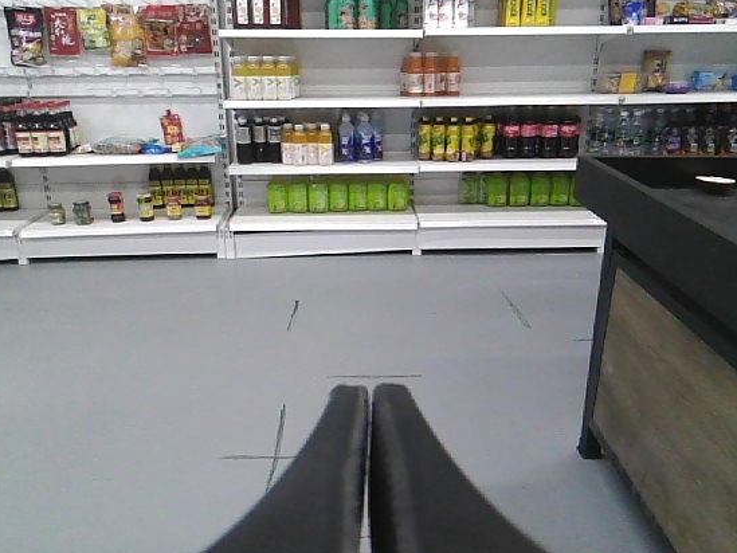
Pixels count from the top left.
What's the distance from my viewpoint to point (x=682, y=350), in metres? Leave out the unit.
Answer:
1.189
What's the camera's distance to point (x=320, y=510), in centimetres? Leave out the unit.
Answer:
7.7
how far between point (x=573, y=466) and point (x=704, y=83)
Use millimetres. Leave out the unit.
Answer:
2302
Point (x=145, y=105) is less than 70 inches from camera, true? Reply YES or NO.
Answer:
NO
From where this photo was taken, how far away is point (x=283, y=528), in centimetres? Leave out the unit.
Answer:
7.3
